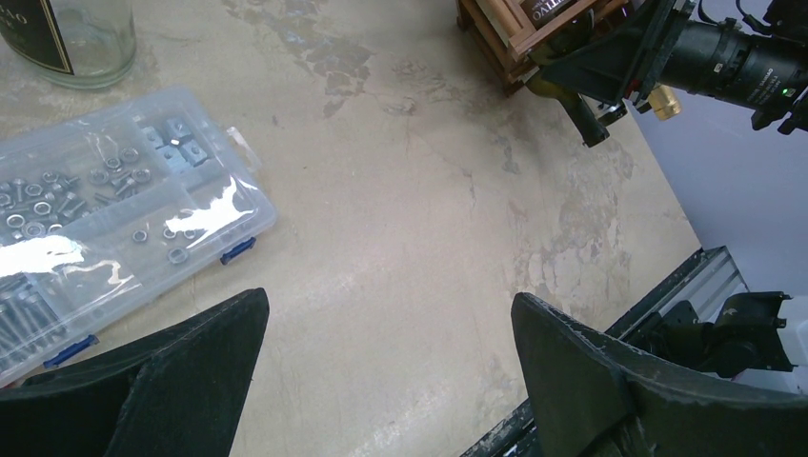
Which direction in the camera image, left or right, would you advise sending the gripper so it ends up farther from the label at (29, 29)?
Answer:
right
If the label at (29, 29) were moved to the opposite side of the gripper, would it then be to the right of the gripper from the camera's view?
Answer:
yes
